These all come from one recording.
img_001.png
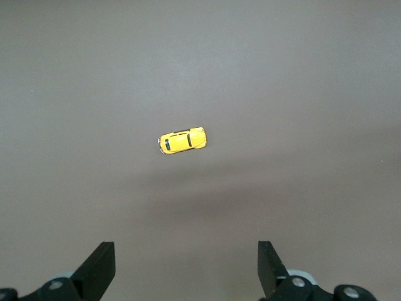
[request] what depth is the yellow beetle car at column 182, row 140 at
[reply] 54.5 centimeters
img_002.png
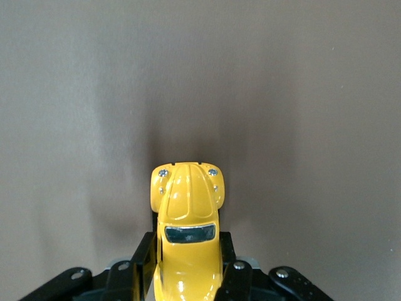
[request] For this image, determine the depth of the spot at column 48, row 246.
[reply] 15.8 centimeters
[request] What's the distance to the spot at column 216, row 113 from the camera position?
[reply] 16.4 centimeters
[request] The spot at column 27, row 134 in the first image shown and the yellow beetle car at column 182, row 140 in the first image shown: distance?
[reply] 36.1 centimeters
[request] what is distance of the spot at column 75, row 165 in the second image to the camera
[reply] 15.4 centimeters
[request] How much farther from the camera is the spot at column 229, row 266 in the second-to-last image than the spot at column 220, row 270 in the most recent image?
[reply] 49.9 centimeters
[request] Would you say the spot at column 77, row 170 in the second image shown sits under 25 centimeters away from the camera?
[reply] Yes
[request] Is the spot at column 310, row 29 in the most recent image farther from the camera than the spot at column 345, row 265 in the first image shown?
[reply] No
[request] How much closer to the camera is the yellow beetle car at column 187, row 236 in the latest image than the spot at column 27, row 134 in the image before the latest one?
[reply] 42.9 centimeters
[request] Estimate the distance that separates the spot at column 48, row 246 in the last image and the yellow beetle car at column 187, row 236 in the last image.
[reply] 9.9 centimeters
